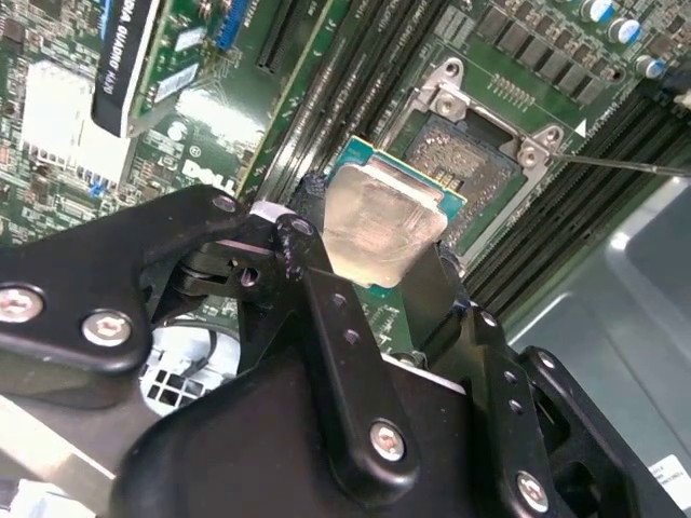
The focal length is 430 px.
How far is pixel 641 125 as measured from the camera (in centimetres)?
18.4

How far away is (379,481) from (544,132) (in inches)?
7.05

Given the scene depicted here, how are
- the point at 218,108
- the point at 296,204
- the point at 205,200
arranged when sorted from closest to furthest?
the point at 205,200
the point at 296,204
the point at 218,108

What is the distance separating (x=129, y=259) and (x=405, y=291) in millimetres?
99

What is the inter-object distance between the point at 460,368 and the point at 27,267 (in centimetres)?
8.9

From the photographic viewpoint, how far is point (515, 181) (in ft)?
0.668

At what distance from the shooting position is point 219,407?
0.201 feet

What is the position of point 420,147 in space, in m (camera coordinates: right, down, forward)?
(0.035, -0.049, 0.193)

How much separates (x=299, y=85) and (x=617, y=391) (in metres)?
0.184

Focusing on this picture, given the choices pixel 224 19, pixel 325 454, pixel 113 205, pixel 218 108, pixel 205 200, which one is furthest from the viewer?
pixel 113 205

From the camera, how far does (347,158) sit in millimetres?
134

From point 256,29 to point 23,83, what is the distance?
106 millimetres

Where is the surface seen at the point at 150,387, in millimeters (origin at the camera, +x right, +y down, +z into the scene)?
(-127, 86, 280)

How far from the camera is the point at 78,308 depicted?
0.199 feet

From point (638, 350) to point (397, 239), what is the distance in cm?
12.2

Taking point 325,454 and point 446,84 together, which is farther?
point 446,84

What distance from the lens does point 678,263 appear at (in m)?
0.185

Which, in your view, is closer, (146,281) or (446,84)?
(146,281)

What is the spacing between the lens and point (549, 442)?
100 millimetres

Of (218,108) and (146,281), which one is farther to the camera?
(218,108)

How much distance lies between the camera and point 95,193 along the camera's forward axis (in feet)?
0.700

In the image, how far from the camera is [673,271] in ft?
0.609

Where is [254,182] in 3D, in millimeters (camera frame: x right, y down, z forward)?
(-39, -33, 189)
